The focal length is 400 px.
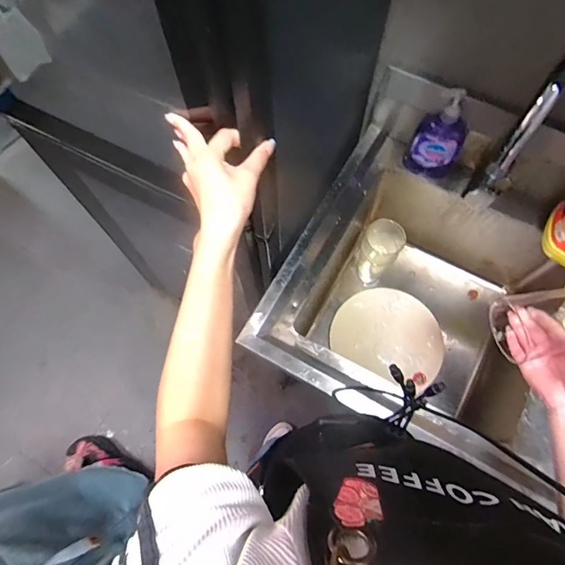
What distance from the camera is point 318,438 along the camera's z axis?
1.674 ft

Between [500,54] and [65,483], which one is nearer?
[500,54]

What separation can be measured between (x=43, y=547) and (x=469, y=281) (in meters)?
1.044

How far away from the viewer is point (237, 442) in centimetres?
140.4

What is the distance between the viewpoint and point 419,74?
78.7 centimetres

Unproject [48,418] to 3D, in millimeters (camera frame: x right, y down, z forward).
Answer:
(-866, 505, 1486)

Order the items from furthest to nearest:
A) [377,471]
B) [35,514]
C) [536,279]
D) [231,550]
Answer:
1. [536,279]
2. [35,514]
3. [377,471]
4. [231,550]

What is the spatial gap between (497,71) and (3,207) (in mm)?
2001

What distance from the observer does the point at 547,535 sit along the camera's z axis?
25.0 centimetres

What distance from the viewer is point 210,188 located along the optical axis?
1.320ft

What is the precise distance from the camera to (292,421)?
4.712 ft

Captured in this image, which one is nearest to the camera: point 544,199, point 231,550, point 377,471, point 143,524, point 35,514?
point 231,550

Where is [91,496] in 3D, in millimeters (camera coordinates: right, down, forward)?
(-426, 478, 894)

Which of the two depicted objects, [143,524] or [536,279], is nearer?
[143,524]

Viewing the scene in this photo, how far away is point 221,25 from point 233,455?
1.254 metres

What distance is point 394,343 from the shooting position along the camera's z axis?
95.6 centimetres

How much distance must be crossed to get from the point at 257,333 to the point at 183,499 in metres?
0.472

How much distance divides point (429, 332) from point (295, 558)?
841mm

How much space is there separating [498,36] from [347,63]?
255mm

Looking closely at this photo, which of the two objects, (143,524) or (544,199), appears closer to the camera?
(143,524)

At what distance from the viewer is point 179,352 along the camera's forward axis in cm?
39.3

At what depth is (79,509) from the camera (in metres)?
0.832

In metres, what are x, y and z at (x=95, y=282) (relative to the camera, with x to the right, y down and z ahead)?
(-0.824, 0.001, 1.769)
